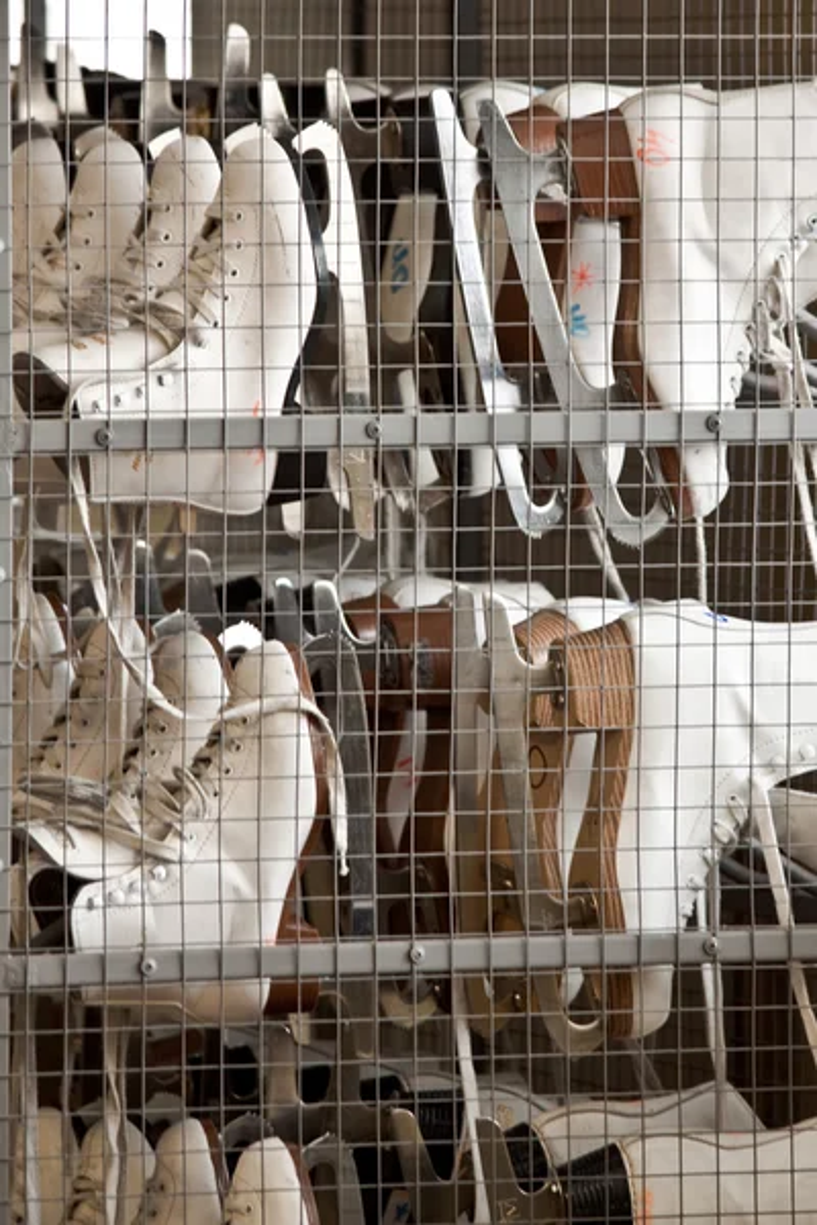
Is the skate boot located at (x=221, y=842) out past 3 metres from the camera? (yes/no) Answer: no
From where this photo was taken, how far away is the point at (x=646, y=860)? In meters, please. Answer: roughly 1.83 metres
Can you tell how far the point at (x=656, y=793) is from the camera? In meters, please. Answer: roughly 1.83 metres
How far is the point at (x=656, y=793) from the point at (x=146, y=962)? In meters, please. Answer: roughly 0.36 metres
